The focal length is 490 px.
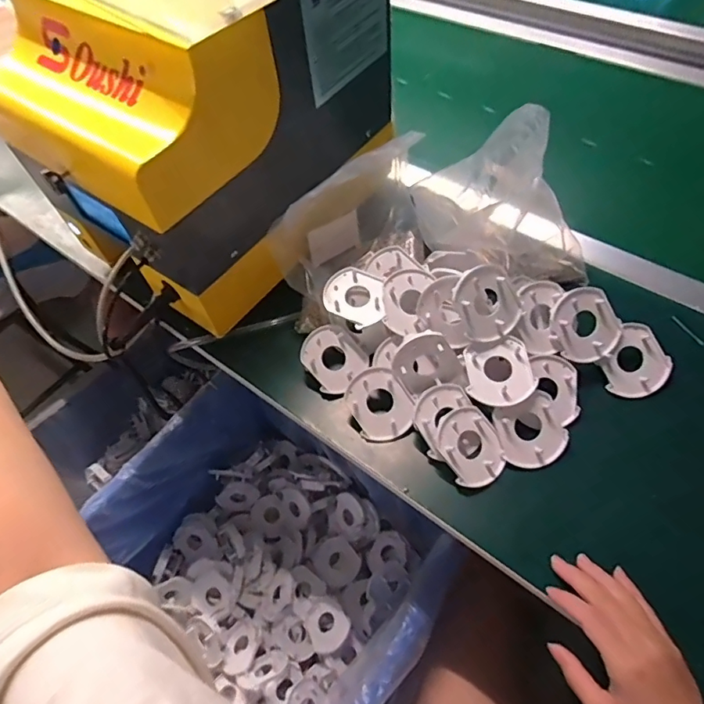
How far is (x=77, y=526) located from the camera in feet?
0.962

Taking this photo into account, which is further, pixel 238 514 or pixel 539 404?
pixel 238 514

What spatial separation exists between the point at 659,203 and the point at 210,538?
1187 mm

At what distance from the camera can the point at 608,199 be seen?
122.6 cm

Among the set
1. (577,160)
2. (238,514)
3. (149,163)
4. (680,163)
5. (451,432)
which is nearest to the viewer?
(149,163)

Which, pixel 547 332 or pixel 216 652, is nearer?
pixel 547 332

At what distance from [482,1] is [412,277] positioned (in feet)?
2.861

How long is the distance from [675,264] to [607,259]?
0.824 m

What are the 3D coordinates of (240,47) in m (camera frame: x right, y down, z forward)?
(-0.084, -0.230, 0.373)

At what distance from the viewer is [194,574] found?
75.7 cm

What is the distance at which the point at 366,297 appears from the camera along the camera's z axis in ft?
1.681

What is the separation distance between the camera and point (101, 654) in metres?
0.215

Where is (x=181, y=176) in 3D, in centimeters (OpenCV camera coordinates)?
(-13.6, -13.9, 39.2)

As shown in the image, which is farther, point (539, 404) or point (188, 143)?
point (539, 404)

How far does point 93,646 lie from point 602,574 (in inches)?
14.37

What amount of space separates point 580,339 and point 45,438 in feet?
3.496

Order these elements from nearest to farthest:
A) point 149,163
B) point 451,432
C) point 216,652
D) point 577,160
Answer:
point 149,163
point 451,432
point 216,652
point 577,160

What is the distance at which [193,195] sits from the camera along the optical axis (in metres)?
0.408

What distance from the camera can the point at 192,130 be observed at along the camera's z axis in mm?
380

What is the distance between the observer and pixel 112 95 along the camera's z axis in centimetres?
40.7

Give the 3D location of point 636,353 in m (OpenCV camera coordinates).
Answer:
(0.281, 0.001, 0.488)

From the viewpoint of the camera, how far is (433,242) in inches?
21.28

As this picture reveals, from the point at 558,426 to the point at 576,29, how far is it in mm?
881
